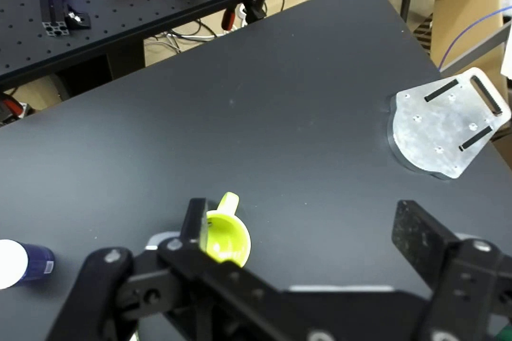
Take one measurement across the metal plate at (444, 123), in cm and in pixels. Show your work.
Physical size ~ 17.9 cm
Edge pixels: (409, 88), (480, 150)
Size in pixels = sqrt((480 - 409)**2 + (150 - 88)**2) = 94 px
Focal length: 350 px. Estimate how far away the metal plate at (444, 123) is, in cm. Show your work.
Depth = focal length * physical size / size in pixels = 350 * 17.9 / 94 = 66.6 cm
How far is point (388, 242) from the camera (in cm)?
59.4
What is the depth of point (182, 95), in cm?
58.3
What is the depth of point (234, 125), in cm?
58.9
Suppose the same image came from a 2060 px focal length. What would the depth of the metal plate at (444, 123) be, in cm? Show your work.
Depth = focal length * physical size / size in pixels = 2060 * 17.9 / 94 = 392.3 cm
